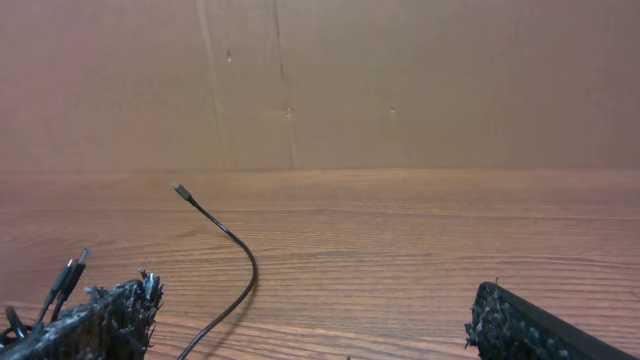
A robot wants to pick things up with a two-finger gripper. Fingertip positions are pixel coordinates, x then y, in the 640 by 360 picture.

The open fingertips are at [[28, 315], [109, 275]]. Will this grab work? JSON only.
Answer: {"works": true}

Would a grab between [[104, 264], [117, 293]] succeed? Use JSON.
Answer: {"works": false, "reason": "slips"}

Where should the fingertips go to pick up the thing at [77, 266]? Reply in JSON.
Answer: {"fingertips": [[37, 313], [103, 278]]}

